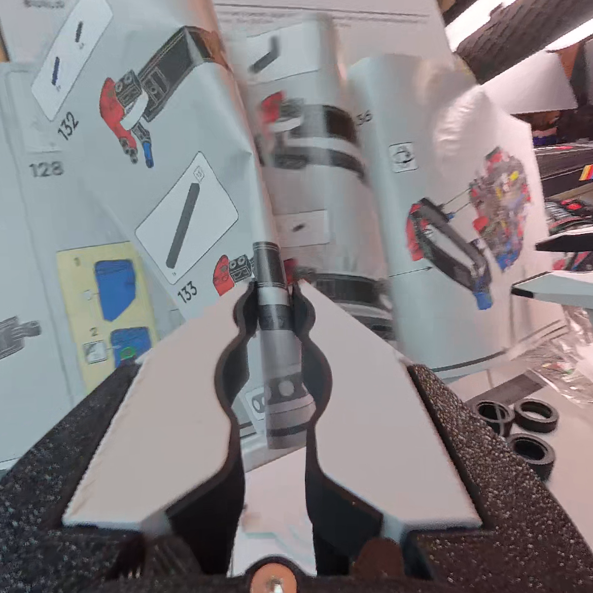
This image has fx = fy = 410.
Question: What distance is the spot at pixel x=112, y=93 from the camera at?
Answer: about 15.2 cm

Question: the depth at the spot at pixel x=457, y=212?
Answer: about 26.7 cm

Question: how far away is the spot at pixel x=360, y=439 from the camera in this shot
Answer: about 7.6 cm

